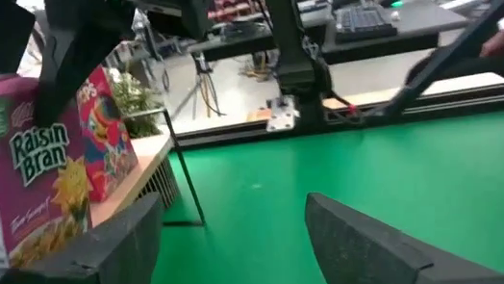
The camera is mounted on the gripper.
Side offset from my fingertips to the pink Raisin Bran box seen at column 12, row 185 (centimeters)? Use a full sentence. Lining my fingers up with the pink Raisin Bran box seen at column 12, row 185 takes a sideways move of 11.3 cm left.
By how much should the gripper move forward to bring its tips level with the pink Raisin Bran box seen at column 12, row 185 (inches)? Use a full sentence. For the fingertips to be even with the pink Raisin Bran box seen at column 12, row 185, the arm must advance 2.0 in.
